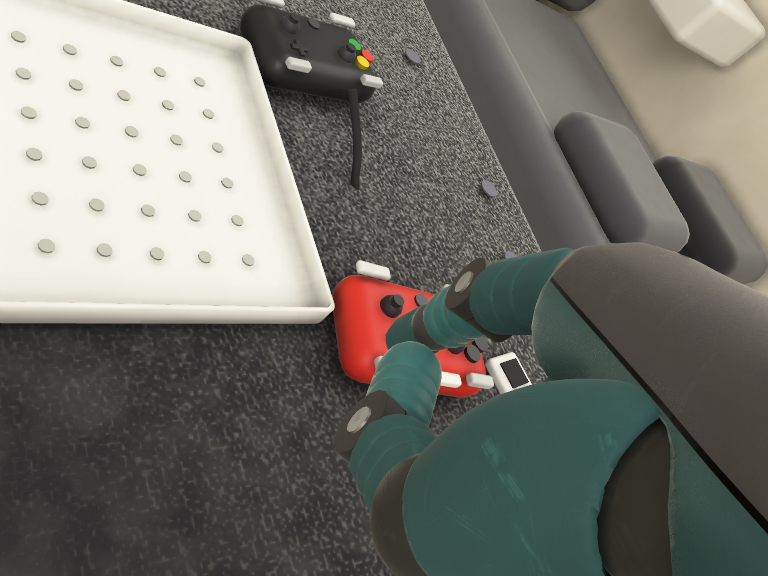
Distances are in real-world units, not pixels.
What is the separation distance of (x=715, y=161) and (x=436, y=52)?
70.00 inches

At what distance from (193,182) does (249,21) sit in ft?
0.804

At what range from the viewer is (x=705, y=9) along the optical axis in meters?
2.180

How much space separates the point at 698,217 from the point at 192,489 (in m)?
2.126

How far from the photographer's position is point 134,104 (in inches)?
25.61

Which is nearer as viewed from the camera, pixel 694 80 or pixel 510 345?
pixel 510 345

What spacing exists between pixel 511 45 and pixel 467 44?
0.209 m

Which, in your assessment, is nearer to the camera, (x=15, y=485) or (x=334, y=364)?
(x=15, y=485)

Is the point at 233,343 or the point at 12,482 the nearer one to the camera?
the point at 12,482

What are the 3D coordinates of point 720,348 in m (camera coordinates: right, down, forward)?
(0.038, 0.007, 0.079)

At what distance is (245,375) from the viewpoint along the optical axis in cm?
57.2

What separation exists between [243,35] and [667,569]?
0.807m

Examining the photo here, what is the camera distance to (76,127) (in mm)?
596

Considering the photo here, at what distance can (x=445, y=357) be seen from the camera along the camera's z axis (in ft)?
2.167

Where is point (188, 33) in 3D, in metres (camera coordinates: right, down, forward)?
(-0.208, -0.271, 0.736)

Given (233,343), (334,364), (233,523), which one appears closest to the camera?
(233,523)

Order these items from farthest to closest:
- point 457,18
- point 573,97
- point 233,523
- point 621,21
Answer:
1. point 621,21
2. point 573,97
3. point 457,18
4. point 233,523

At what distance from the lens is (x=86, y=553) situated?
43.3 centimetres

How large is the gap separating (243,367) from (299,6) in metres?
0.568

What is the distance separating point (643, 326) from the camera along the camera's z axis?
93 millimetres

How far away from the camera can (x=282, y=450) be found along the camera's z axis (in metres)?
0.556

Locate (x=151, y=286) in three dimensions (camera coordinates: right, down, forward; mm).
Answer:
(-188, -1, 557)

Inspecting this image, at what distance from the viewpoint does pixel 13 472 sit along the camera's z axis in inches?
17.01
